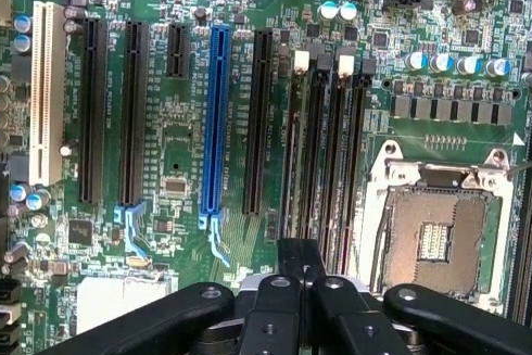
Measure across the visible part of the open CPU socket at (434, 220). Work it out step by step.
Real size ≈ 7.7 cm
Edge pixels: (363, 210), (507, 232)
Size in pixels = √((507 − 363)² + (232 − 210)²) = 146 px
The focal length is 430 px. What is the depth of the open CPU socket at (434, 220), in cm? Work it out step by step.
Distance = focal length × real size / size in pixels = 430 × 7.7 / 146 = 22.7 cm
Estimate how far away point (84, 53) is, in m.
0.201
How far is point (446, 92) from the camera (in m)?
0.215
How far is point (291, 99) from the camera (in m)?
0.212
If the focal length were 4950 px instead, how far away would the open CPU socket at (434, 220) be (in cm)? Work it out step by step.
Distance = focal length × real size / size in pixels = 4950 × 7.7 / 146 = 261.1 cm
